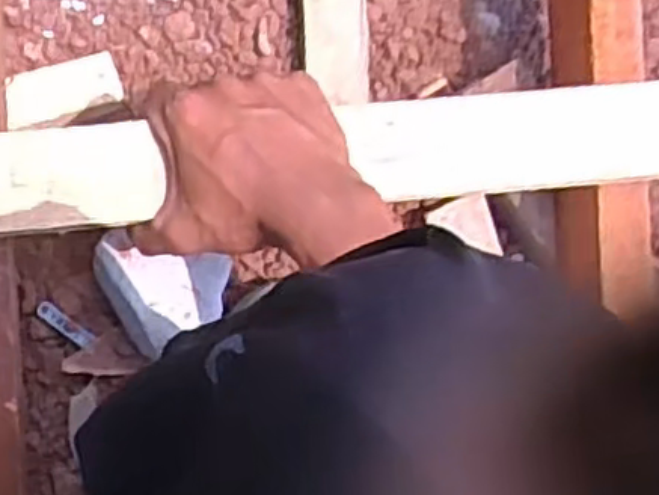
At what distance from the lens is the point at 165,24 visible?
0.667 metres

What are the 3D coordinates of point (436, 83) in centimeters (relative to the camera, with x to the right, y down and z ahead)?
(7.1, -11.5, 71.4)

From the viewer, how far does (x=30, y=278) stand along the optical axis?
2.022 feet

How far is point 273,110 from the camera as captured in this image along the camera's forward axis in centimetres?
50.0

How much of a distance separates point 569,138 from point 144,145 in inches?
9.53

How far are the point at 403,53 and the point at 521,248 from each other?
0.160 meters

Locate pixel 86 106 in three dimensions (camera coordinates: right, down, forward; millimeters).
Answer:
(-161, -94, 620)

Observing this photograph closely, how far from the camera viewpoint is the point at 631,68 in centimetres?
63.7

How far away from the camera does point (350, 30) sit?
67.7 cm

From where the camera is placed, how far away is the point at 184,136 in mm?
500

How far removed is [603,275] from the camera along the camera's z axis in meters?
0.629

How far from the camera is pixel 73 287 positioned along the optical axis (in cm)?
62.2

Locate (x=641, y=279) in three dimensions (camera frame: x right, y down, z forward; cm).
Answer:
(18.6, 2.2, 63.3)

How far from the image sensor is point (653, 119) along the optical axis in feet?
1.945

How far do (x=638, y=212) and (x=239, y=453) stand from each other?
1.553ft

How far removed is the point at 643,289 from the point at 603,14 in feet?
0.554
